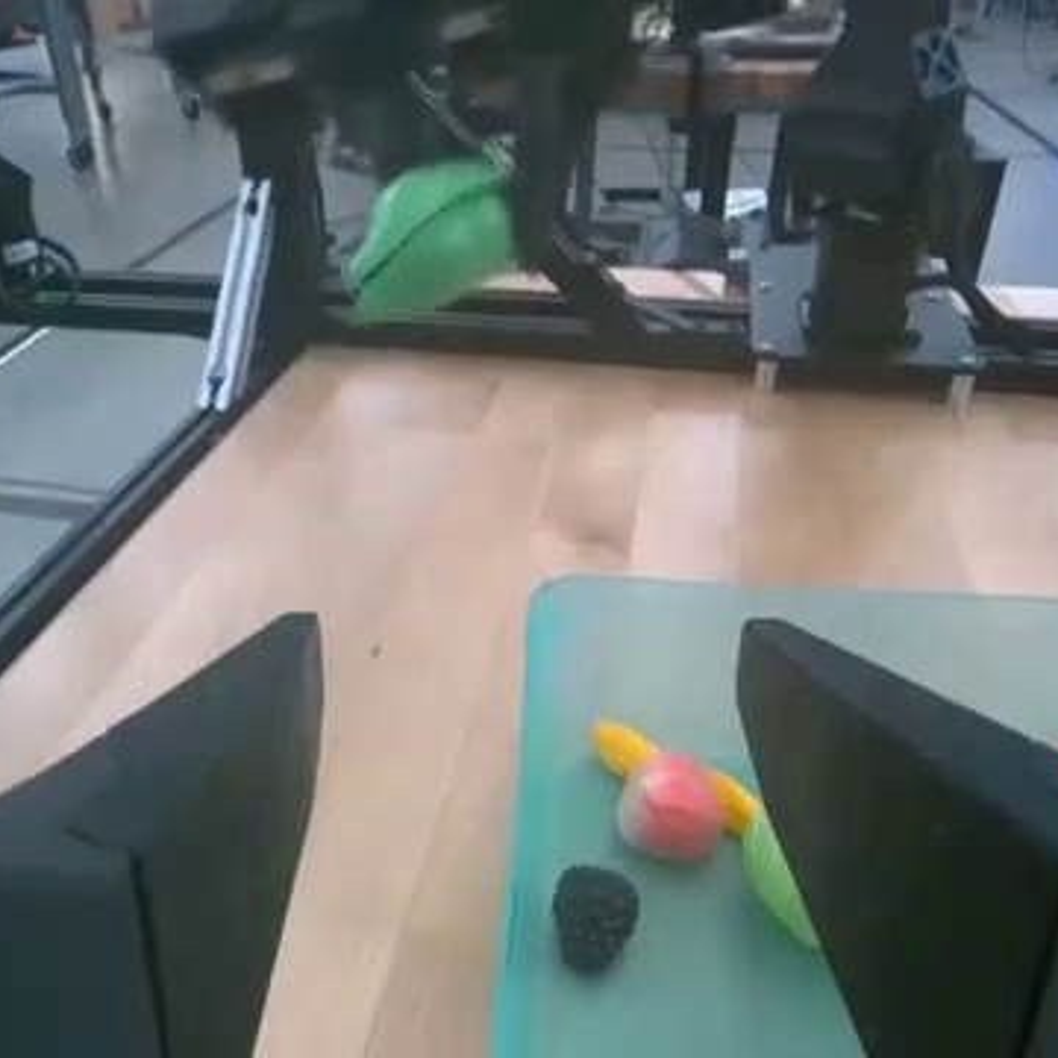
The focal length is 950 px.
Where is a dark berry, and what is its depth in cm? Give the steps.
Pixel: (595, 897)
Opposite edges: (596, 868), (596, 974)
Size in the image = 974 - 868 = 106 px
Actual size ≈ 2.7 cm
Depth = focal length × actual size / size in the image = 950 × 2.7 / 106 = 24.2 cm
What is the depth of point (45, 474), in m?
2.23
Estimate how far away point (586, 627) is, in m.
0.30
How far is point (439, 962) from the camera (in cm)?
26.6
